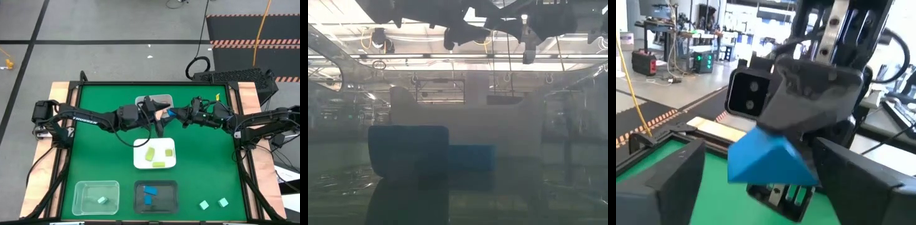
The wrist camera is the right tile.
Depth estimate for the blue block at pixel (767,160), please. No need to be exact. Tell me briefly.
Answer: Looks like 0.09 meters.
